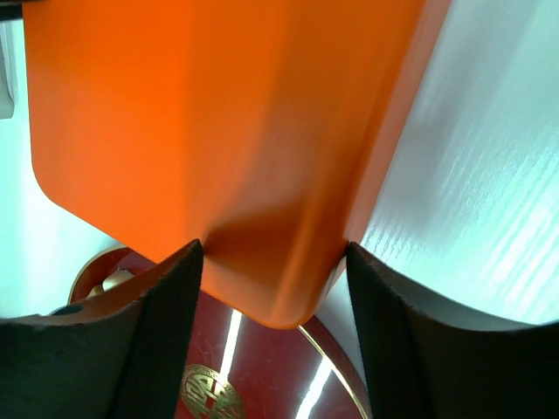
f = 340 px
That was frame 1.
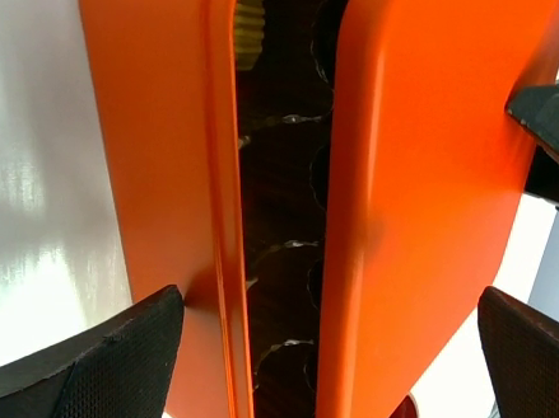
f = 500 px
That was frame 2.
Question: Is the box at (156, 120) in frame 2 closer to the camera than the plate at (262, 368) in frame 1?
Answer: yes

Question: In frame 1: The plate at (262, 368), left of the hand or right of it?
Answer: left

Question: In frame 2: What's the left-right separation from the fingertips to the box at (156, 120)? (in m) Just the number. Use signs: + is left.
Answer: 0.042

